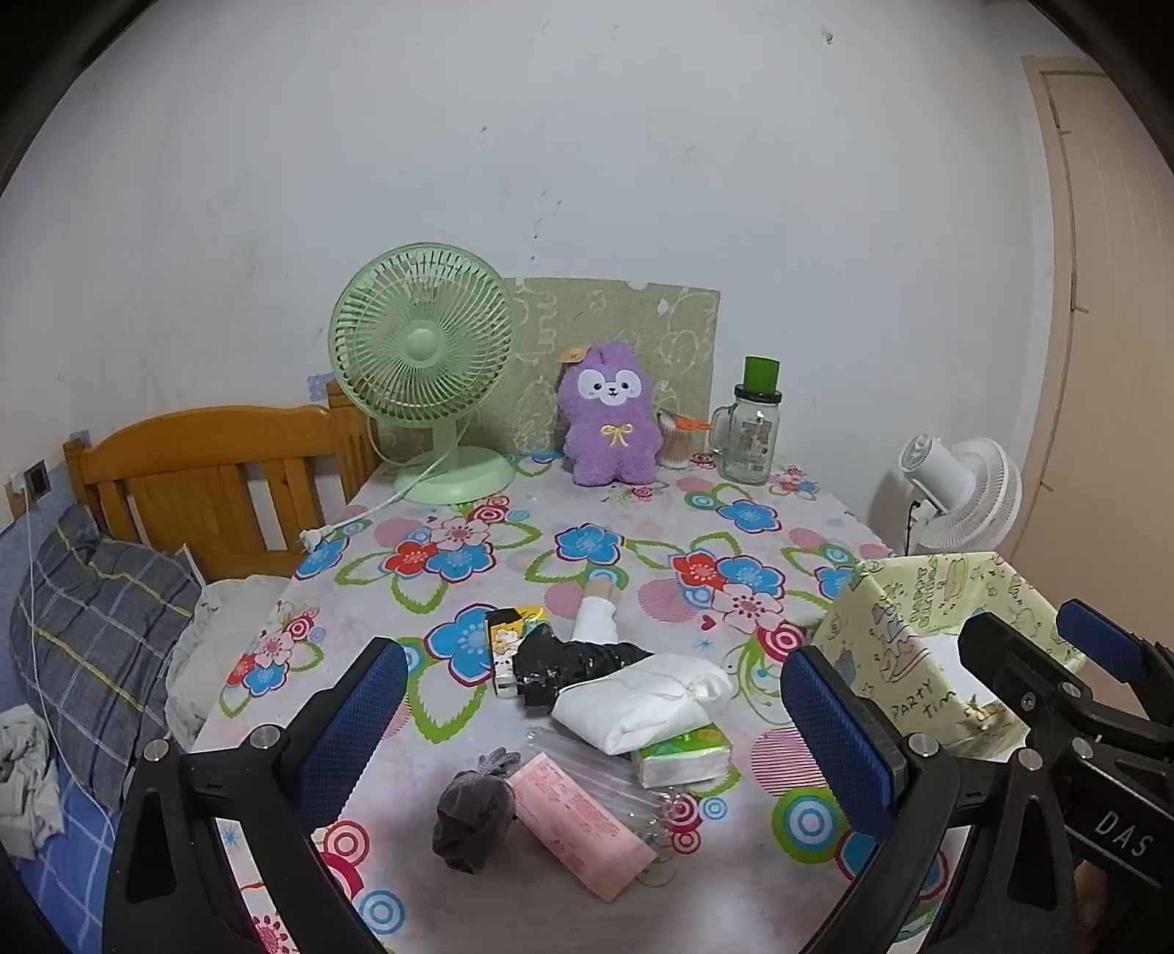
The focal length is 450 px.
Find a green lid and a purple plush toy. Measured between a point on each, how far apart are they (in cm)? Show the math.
Green lid: at (761, 374), depth ≈ 59.1 cm
Purple plush toy: at (607, 421), depth ≈ 61.1 cm
Difference in the image plane ≈ 23.1 cm
Depth difference = 61.1 - 59.1 = 2.0 cm
Straight-line distance = √(difference in the image plane² + depth difference²) = √(23.1² + 2.0²) = 23.2 cm
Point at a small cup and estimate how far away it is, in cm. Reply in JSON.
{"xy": [674, 440], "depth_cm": 67.5}
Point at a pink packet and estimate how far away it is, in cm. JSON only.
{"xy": [580, 825], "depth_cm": 20.2}
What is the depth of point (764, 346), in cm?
70.8
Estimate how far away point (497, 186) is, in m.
0.54
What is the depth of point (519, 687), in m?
0.26
